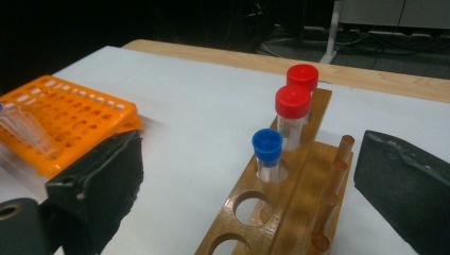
Operator: Width of the blue cap @ (267, 138) greater than 3 cm? (yes/no)
Robot: No
Operator: i need the depth for the blue cap @ (267, 138)
In centimeters, please.
Robot: The z-distance from the camera to the blue cap @ (267, 138) is 12.6 cm.
